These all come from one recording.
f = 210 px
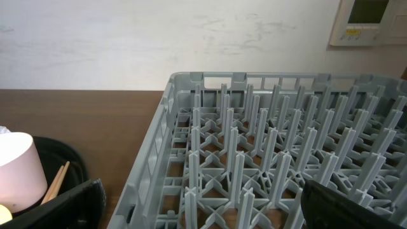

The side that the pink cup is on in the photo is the left.
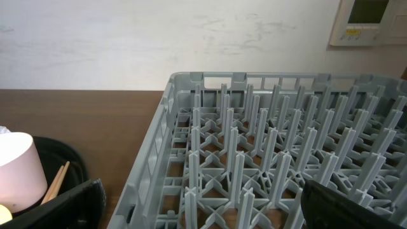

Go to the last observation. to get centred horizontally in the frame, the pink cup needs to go right.
